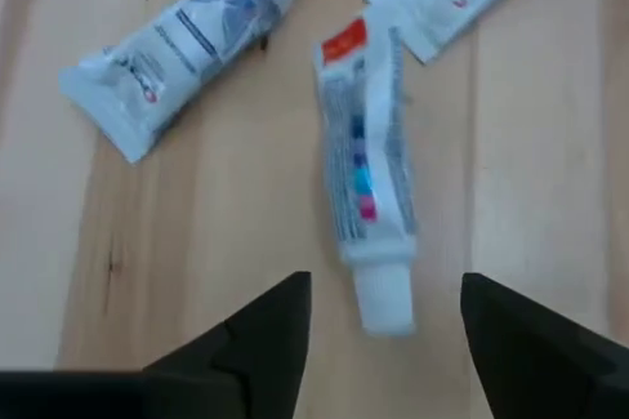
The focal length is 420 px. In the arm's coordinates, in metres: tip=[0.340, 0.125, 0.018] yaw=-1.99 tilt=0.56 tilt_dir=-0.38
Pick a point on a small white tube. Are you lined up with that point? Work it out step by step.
Small white tube: pixel (440, 7)
Going straight down, the gripper lands at: (384, 290)
Error right in the picture ≈ 0.021 m
Error up in the picture ≈ 0.099 m
Picture right, in the arm's axes = (cos(yaw), sin(yaw)) = (cos(-1.99), sin(-1.99)) = (-0.407, -0.913)
Picture up, in the arm's axes = (-sin(yaw), cos(yaw)) = (0.913, -0.407)
Move = error right * picture right + error up * picture up = 0.021 * (-0.407, -0.913) + 0.099 * (0.913, -0.407) = (0.082, -0.059) m
Target = tip + move = (0.340, 0.125) + (0.082, -0.059) = (0.422, 0.066) m
Length of the move = sqrt(0.082^2 + (-0.059)^2) = 0.101 m
Lined up (within 0.02 m)? 0.101 >= 0.02, so no
